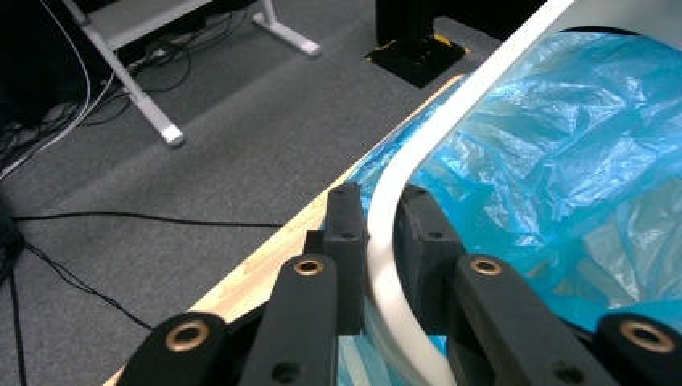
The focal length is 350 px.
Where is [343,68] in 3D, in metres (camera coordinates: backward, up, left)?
(-1.560, 0.563, -0.007)

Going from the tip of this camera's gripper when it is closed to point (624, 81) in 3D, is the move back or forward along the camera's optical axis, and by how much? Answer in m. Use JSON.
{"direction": "forward", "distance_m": 0.026}

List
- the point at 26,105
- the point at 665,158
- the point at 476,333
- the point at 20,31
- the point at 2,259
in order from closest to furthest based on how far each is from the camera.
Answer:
the point at 476,333 → the point at 665,158 → the point at 2,259 → the point at 20,31 → the point at 26,105

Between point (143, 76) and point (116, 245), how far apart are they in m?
0.90

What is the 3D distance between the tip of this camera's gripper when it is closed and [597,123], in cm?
10.0

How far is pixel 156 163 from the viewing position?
1.36 metres

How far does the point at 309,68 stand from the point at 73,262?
1.18 m

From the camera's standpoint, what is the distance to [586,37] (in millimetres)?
157

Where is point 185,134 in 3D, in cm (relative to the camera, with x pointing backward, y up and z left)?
(-143.2, 24.6, 64.3)

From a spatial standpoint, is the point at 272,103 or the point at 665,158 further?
the point at 272,103

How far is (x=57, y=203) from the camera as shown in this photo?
129.9cm

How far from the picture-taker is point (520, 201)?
127mm

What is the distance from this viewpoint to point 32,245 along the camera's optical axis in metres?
1.21

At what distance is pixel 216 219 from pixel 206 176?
0.654 ft

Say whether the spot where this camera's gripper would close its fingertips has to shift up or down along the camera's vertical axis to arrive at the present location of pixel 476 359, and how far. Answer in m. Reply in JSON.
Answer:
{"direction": "down", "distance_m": 0.024}

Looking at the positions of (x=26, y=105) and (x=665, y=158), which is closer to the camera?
(x=665, y=158)

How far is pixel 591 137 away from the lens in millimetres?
134

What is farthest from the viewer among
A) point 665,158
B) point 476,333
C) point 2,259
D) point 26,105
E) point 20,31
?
point 26,105

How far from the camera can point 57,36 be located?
138.0 centimetres

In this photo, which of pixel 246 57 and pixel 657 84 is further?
pixel 246 57

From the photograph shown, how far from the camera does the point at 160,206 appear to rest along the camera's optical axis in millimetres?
1249

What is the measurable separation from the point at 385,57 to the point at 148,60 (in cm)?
115.1

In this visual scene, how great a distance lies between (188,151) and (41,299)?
671 millimetres

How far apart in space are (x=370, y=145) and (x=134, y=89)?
1.04 metres

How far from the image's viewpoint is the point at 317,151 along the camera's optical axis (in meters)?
1.32

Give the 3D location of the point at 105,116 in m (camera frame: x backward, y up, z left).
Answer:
(-1.530, 0.343, 1.045)

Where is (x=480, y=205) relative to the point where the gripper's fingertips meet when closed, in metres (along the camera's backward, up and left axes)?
(-0.014, 0.003, -0.041)
